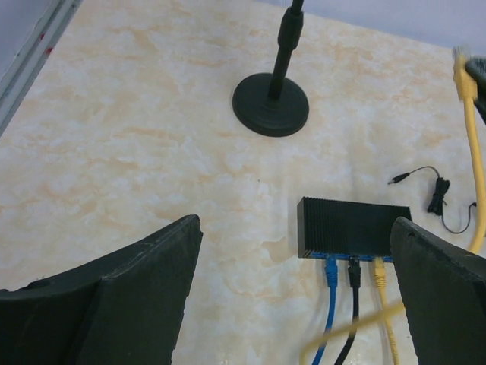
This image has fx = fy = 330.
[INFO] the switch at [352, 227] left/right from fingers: Right: 69 mm
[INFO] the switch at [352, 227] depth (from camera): 379 mm
